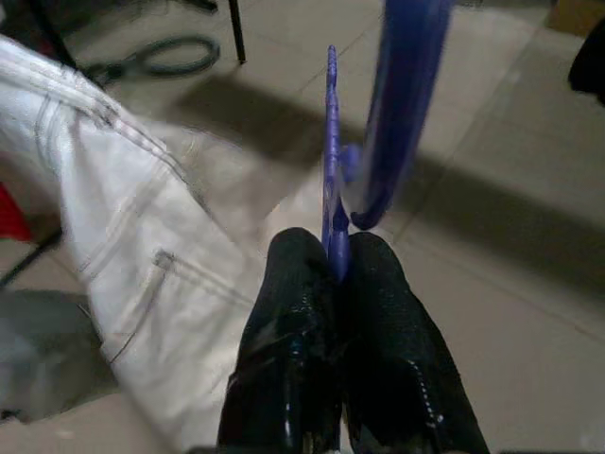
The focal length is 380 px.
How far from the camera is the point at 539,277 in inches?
33.29

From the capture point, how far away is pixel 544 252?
87.0 cm

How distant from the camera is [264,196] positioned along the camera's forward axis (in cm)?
100.0

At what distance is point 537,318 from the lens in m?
0.806

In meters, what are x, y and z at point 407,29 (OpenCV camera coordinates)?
(0.015, -0.027, 0.053)

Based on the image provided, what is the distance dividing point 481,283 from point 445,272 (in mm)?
78

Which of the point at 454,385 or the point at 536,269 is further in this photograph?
the point at 536,269

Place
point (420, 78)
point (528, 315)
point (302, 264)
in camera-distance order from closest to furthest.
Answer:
point (420, 78) → point (302, 264) → point (528, 315)

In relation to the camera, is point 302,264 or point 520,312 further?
point 520,312

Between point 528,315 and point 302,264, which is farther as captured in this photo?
point 528,315

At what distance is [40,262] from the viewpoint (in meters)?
0.902

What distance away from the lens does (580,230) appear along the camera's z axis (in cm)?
88.6

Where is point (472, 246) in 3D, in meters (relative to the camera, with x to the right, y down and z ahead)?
(0.390, 0.048, 0.886)

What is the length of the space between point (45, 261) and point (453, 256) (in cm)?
94.6

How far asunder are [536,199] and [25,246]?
123.3 centimetres

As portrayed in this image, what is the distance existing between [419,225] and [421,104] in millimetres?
906

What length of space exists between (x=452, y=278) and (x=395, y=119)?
86.7 cm

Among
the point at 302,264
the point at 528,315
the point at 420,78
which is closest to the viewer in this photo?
the point at 420,78

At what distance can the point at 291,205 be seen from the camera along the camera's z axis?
97.6 cm

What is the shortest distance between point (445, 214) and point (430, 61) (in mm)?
938

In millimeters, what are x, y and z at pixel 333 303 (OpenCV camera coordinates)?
(6, 14, 70)

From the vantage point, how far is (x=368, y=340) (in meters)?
0.062

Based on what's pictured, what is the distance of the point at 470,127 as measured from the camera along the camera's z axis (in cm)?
107.8
